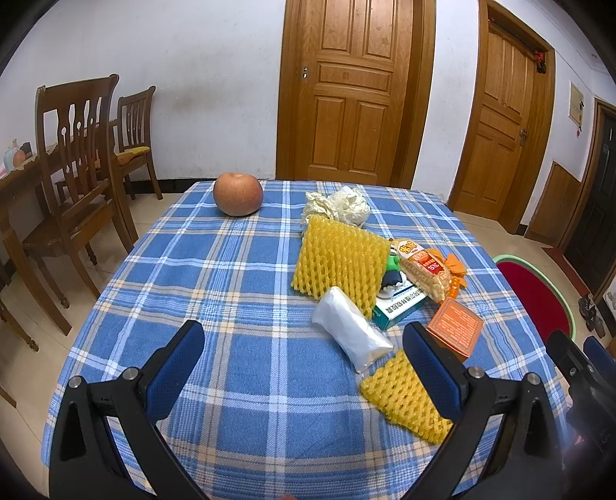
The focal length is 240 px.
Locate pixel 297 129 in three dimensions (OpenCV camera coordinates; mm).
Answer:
(-56, -935, 1597)

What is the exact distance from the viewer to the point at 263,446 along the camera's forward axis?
11.7 centimetres

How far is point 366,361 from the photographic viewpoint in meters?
0.163

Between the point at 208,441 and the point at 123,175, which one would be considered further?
the point at 123,175

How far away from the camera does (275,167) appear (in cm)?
156.6

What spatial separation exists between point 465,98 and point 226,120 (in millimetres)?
1668

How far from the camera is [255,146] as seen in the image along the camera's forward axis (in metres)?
1.471

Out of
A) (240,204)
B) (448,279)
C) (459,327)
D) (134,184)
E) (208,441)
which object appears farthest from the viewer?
(134,184)

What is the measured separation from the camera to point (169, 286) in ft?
0.742

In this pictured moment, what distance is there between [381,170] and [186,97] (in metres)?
1.566

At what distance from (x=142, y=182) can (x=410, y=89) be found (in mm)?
2260

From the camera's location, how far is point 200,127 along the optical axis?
1.372m

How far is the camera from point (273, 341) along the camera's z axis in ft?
0.620

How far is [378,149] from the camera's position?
5.308ft

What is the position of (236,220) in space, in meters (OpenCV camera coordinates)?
(-0.101, -0.051, 0.339)

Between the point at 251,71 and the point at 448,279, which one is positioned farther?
the point at 251,71

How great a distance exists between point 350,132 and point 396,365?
68.92 inches
